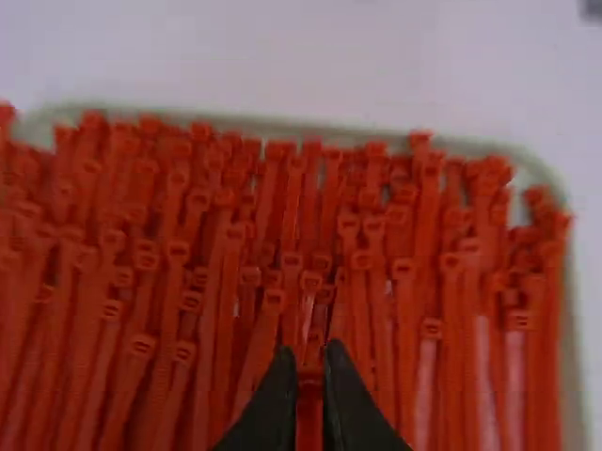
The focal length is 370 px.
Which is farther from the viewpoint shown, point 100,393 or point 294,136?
point 294,136

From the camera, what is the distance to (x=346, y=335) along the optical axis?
0.147 m

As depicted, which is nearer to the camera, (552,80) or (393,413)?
(393,413)

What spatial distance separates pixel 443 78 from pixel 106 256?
188mm

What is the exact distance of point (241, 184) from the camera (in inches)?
6.43

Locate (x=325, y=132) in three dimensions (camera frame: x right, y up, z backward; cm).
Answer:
(0.8, 4.6, -17.5)

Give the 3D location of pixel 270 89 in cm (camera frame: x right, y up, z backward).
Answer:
(-2.0, 7.2, -18.9)

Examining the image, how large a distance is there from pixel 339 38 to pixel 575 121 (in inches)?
5.32

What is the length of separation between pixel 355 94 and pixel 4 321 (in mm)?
185

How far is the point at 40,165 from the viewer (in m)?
0.162

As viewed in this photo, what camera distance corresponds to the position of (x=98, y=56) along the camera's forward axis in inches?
7.39

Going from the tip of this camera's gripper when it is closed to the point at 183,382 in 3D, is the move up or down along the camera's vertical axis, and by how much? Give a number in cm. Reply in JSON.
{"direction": "down", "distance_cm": 2.4}

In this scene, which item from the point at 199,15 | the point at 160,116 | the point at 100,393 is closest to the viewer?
the point at 100,393

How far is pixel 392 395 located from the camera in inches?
5.62

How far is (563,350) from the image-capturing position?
15.7 centimetres

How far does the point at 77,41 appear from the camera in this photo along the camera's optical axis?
0.621 ft

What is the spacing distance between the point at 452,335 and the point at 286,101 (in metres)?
0.136

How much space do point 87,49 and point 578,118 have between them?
263 millimetres

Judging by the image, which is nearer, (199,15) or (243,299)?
(243,299)

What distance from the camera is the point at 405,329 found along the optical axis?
0.482 ft

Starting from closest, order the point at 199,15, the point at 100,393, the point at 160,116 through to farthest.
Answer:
the point at 100,393, the point at 160,116, the point at 199,15

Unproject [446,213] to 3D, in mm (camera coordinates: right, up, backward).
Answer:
(60, 7, -161)

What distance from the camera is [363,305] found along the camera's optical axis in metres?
0.149

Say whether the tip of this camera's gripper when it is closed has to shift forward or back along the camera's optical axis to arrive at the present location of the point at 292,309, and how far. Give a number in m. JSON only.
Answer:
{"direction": "forward", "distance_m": 0.054}

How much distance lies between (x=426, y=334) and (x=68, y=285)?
0.146 meters

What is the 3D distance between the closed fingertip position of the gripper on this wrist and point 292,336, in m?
0.051

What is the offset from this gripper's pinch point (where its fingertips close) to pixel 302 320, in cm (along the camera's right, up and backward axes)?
(-0.3, -0.3, -5.3)
